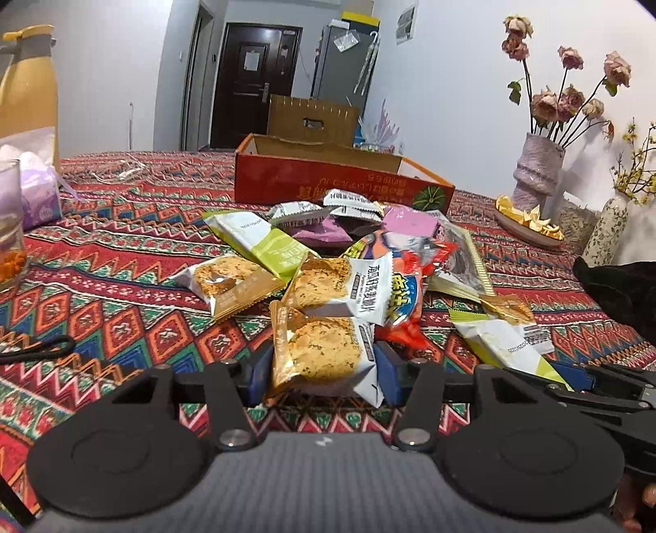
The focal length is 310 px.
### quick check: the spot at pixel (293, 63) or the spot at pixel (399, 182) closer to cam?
The spot at pixel (399, 182)

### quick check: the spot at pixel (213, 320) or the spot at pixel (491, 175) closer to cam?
The spot at pixel (213, 320)

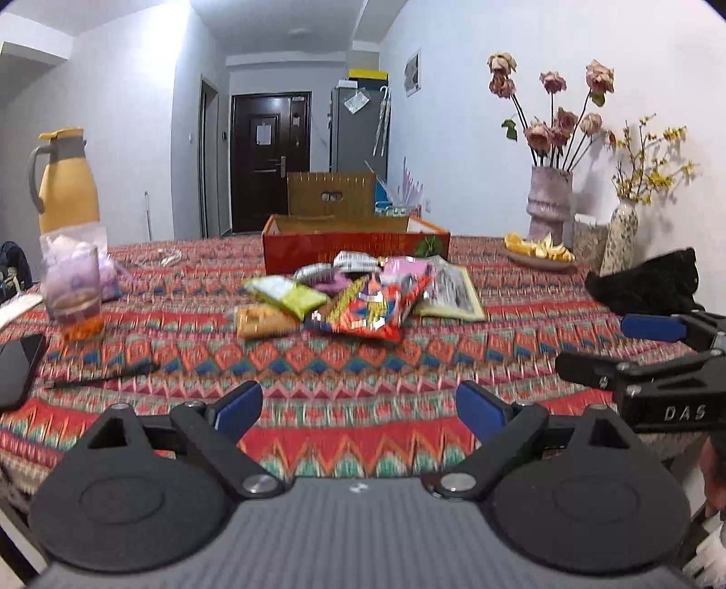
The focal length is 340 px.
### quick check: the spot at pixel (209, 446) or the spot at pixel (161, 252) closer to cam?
The spot at pixel (209, 446)

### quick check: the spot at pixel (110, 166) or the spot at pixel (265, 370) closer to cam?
The spot at pixel (265, 370)

